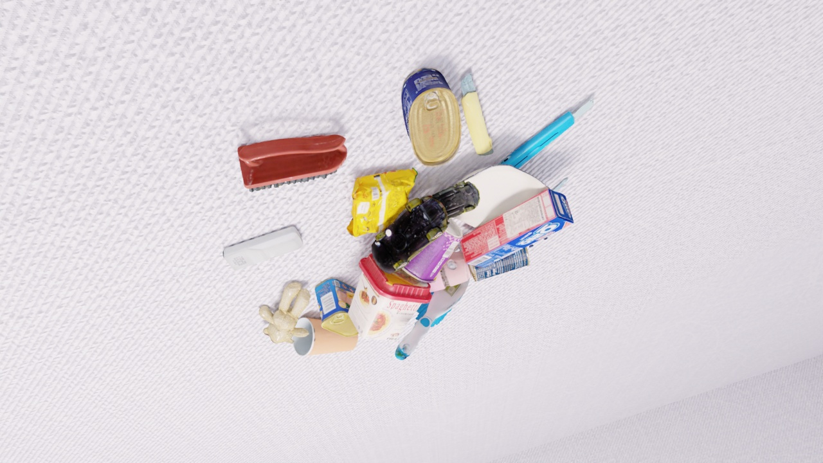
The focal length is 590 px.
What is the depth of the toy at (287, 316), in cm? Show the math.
Edges: (291, 281), (291, 343)
Actual span across the view ≈ 11.8 cm
Span in pixels = 343 − 281 = 62 px
Distance from the camera = focal length × actual span / span in pixels = 590 × 11.8 / 62 = 112.3 cm
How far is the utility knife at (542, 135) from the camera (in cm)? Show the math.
Edges: (509, 165), (592, 97)
Actual span across the view ≈ 17.3 cm
Span in pixels = √((592 − 509)² + (165 − 97)²) = 107 px
Distance from the camera = focal length × actual span / span in pixels = 590 × 17.3 / 107 = 95.4 cm
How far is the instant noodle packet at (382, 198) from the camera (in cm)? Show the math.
Edges: (353, 187), (413, 187)
Actual span across the view ≈ 9.5 cm
Span in pixels = 413 − 353 = 60 px
Distance from the camera = focal length × actual span / span in pixels = 590 × 9.5 / 60 = 93.4 cm
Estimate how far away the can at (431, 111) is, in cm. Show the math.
Edges: (420, 69), (443, 162)
Actual span across the view ≈ 13.4 cm
Span in pixels = √((443 − 420)² + (162 − 69)²) = 96 px
Distance from the camera = focal length × actual span / span in pixels = 590 × 13.4 / 96 = 82.4 cm
